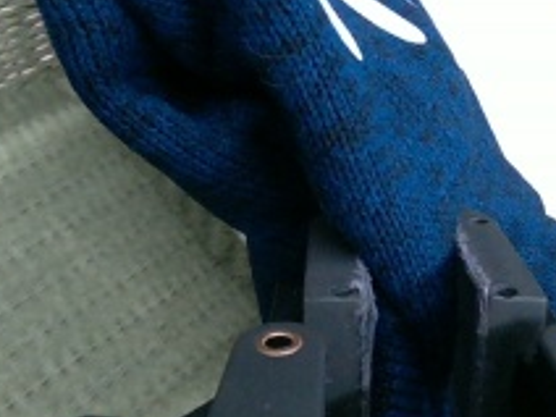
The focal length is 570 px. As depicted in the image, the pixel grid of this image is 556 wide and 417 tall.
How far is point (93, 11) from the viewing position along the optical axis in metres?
0.092

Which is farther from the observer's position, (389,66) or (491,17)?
(491,17)

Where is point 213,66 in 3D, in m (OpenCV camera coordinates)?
(-0.010, -0.024, 0.097)

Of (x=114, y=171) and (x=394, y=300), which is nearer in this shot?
(x=394, y=300)

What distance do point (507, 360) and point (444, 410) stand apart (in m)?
0.022

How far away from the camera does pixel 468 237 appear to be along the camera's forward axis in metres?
0.090

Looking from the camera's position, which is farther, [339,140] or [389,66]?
[389,66]

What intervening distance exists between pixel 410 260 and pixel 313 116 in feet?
0.088

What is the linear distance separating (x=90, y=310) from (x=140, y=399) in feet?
0.209

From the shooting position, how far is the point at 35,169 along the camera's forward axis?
1.322 ft

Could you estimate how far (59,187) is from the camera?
1.314ft

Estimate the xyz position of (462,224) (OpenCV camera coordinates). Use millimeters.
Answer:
(32, 3, 94)

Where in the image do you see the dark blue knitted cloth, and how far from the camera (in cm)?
(371, 153), 8.8 cm

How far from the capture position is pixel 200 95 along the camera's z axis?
10.1cm

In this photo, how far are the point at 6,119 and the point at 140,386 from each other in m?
0.205

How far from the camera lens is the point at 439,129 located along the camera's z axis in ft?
0.382

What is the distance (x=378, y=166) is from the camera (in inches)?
3.47

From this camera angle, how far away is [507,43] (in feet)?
1.857
